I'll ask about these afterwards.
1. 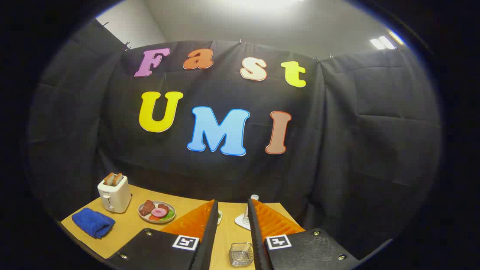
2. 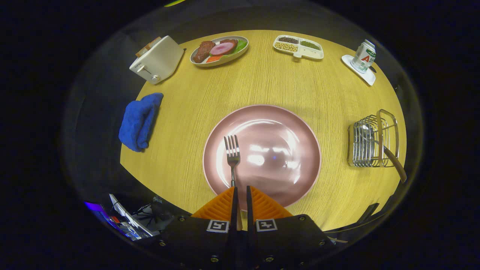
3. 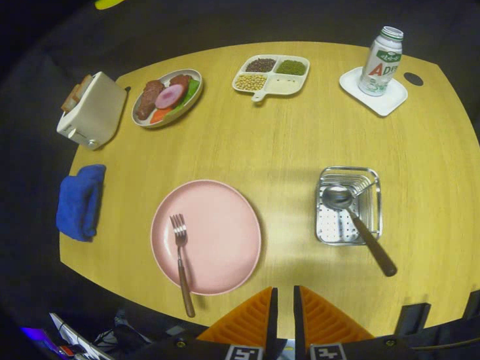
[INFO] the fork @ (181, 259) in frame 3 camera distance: 34.0 cm.
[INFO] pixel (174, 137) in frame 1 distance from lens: 76.9 cm.
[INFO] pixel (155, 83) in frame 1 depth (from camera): 75.5 cm.
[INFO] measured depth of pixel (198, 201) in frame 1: 73.3 cm.
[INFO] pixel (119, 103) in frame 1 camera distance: 71.4 cm.
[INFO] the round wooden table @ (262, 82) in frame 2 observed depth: 24.7 cm.
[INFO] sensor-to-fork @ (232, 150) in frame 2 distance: 21.6 cm.
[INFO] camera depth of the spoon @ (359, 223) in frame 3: 21.9 cm.
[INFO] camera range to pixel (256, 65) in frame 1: 83.9 cm.
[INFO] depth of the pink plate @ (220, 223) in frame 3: 34.5 cm.
